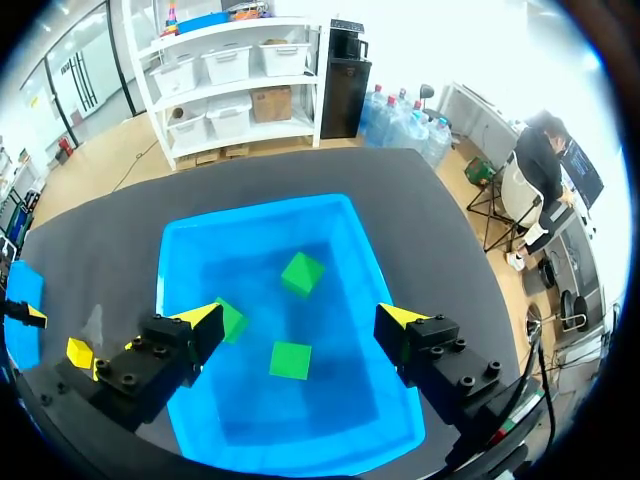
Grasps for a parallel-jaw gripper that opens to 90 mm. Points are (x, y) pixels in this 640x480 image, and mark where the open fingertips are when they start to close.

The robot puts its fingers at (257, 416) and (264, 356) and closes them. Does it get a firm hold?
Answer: No

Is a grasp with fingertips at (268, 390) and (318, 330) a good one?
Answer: Yes

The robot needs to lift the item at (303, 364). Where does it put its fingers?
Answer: [[263, 356], [320, 362]]

